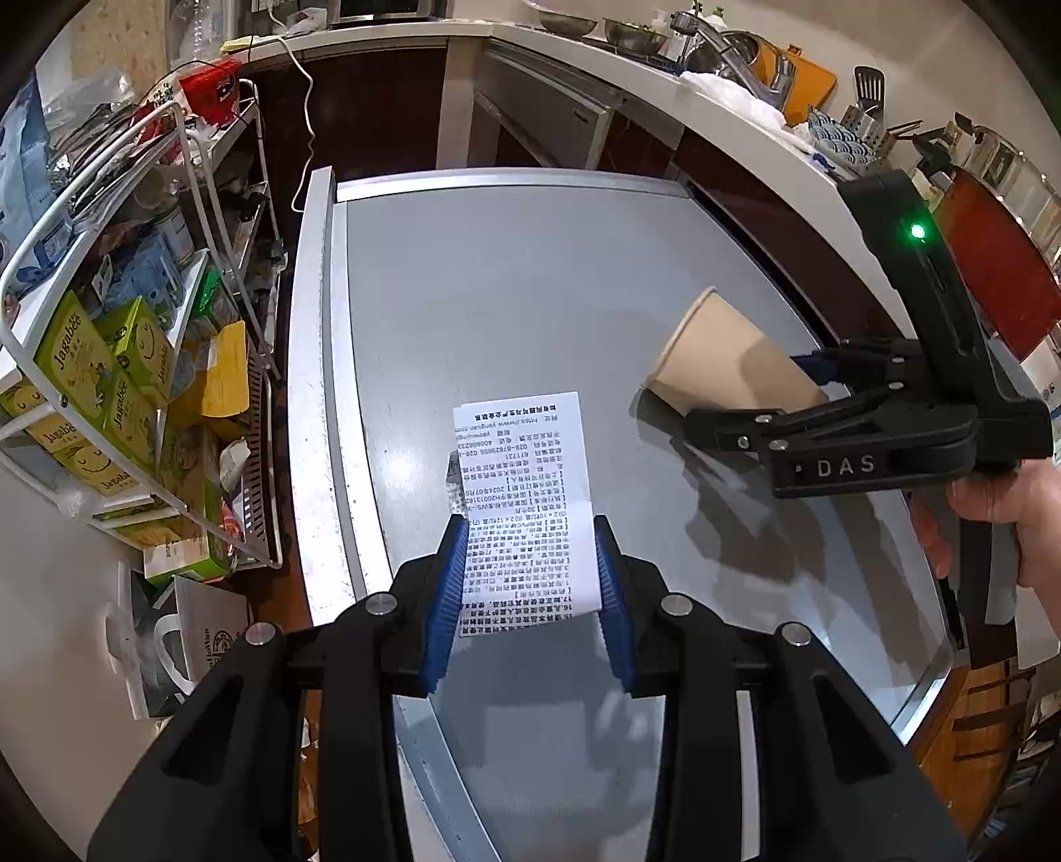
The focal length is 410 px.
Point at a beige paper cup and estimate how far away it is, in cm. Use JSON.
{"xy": [716, 360], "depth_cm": 17.6}
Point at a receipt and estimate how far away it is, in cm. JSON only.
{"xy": [521, 450], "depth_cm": 12.1}
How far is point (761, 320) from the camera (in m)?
0.273
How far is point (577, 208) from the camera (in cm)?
30.2
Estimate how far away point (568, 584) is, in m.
0.106
